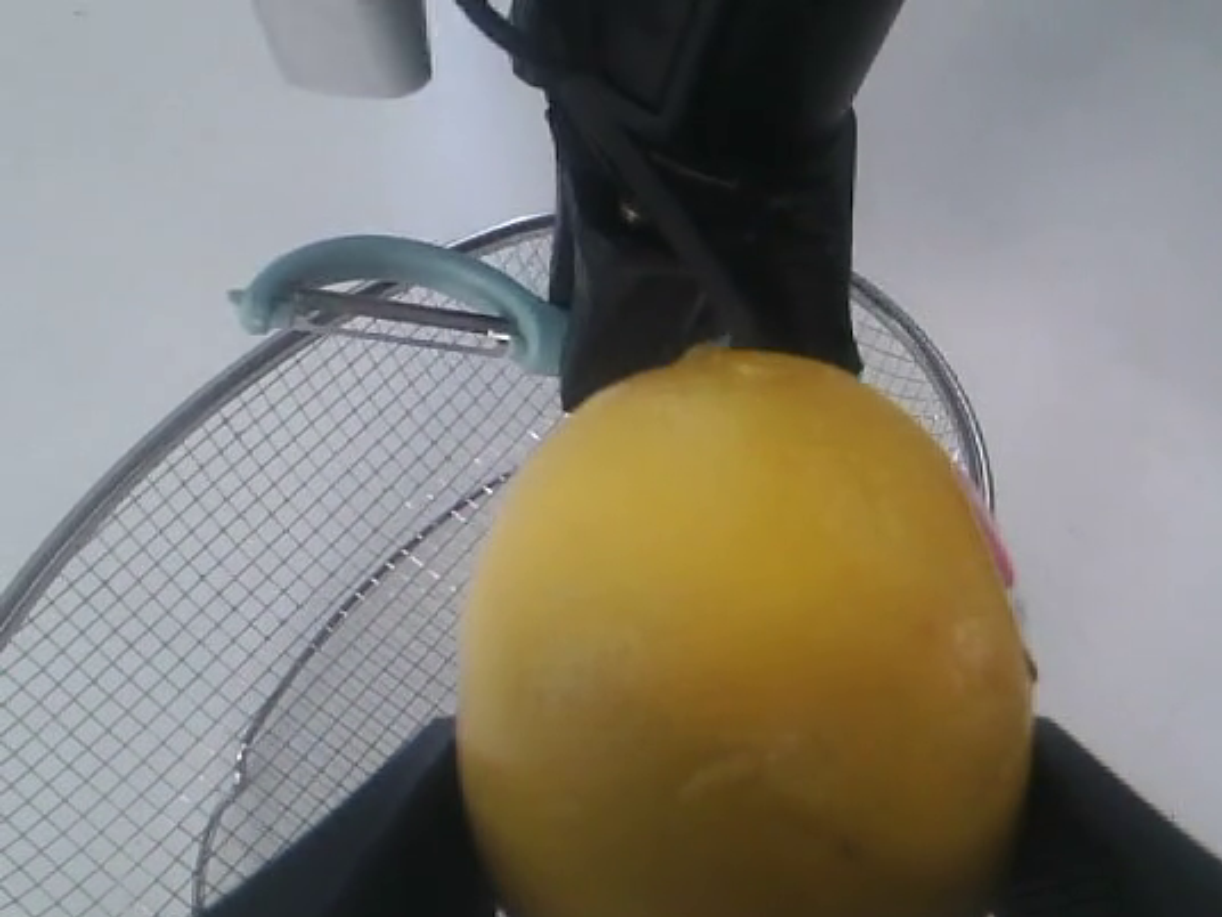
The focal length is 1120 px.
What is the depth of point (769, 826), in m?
0.089
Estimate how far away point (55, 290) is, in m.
0.395
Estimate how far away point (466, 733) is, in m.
0.101
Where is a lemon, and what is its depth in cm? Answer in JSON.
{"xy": [742, 687], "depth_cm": 8.9}
